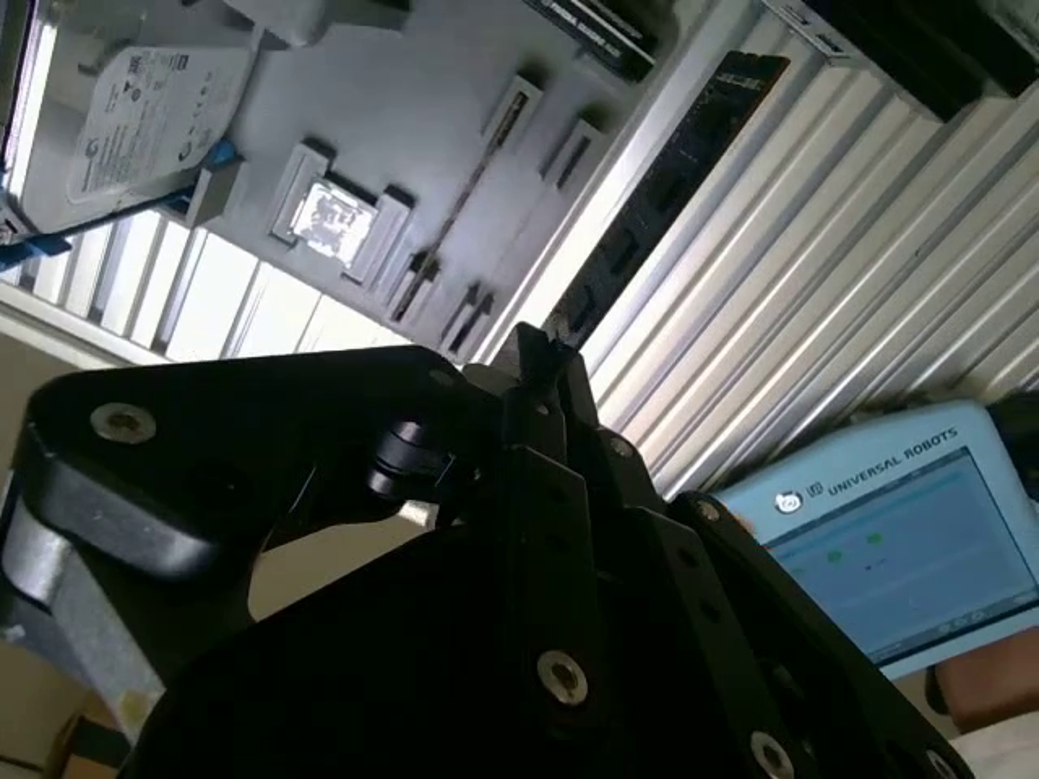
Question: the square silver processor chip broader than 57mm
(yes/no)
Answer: no

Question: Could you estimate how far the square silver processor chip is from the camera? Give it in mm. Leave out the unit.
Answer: 337

